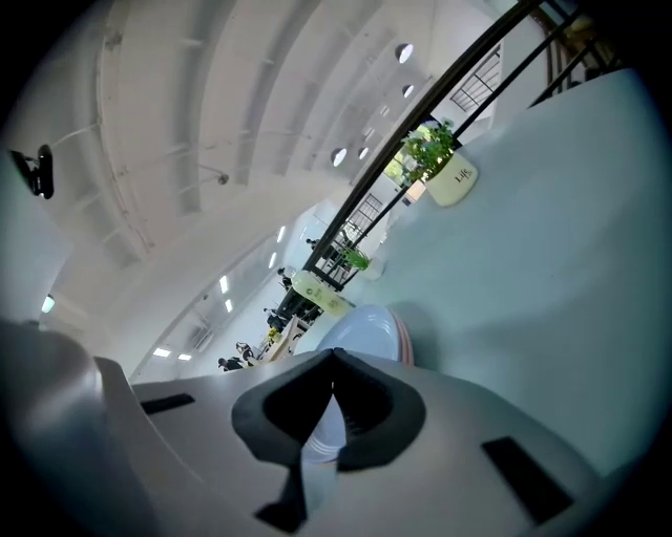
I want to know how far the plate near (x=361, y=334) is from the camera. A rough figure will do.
approximately 0.3 metres

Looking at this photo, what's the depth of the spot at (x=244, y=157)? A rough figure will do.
approximately 2.8 metres

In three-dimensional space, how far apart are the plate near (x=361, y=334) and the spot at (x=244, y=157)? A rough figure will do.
approximately 4.2 metres

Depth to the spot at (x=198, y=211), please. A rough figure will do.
approximately 2.5 metres

